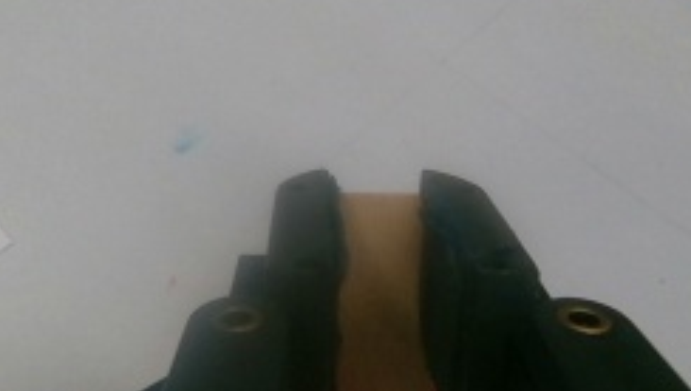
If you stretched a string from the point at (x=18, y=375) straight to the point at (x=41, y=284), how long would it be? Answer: roughly 0.031 m
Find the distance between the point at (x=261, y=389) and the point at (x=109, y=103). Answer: Best guess: 0.215 m.
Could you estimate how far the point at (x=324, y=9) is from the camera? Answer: Roughly 0.296 m.
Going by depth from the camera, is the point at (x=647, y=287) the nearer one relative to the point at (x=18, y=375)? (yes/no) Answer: No
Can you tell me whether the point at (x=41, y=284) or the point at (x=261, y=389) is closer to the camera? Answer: The point at (x=261, y=389) is closest.
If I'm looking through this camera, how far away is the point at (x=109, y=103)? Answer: 0.250 m, roughly.
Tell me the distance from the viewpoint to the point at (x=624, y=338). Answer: Looks like 0.070 m.
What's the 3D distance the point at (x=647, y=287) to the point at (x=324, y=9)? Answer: 0.187 m
